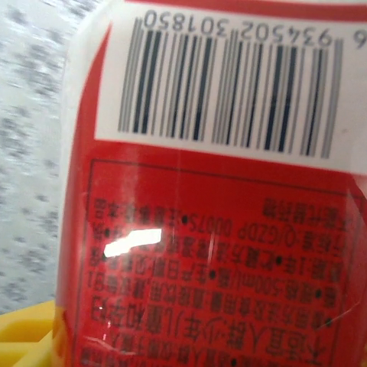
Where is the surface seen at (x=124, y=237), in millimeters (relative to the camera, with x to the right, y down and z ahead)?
(-10, 10, 54)

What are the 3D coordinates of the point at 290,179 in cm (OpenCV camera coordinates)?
(1.8, -0.1, 5.0)

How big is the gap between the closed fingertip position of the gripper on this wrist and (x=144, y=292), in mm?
45

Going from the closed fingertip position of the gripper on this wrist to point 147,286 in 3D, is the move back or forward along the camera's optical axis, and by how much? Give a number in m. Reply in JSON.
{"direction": "back", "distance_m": 0.040}

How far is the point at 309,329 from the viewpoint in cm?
5.0

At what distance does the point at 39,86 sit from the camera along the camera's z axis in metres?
0.305

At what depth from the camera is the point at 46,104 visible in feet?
1.034

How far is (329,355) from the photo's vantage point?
50mm

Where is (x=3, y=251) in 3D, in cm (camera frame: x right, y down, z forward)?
(-25.6, 9.8, 43.7)

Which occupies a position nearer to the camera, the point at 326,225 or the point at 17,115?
the point at 326,225

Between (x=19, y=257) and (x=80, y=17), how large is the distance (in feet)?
1.121

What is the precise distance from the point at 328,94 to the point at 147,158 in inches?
1.28

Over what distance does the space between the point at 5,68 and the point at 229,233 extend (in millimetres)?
325

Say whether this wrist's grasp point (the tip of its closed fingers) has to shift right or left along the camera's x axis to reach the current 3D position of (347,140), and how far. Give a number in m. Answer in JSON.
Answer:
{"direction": "right", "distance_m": 0.021}

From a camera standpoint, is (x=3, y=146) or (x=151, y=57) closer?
(x=151, y=57)

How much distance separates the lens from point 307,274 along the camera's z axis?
0.050 m

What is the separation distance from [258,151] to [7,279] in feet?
1.744

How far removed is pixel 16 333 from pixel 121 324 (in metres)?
0.029

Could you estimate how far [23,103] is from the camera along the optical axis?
0.315 metres

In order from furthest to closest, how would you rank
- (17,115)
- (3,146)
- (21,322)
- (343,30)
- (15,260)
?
(15,260), (3,146), (17,115), (21,322), (343,30)

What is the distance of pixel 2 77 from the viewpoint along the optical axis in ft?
0.984

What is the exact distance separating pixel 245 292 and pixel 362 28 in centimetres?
4.9

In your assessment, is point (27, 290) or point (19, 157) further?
point (27, 290)

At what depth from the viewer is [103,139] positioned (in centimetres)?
5.4

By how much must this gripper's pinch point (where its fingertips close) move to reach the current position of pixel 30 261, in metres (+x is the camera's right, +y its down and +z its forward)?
(-0.231, 0.080, 0.356)

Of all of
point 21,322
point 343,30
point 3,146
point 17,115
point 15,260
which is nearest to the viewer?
point 343,30

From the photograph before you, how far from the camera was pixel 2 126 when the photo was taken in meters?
0.329
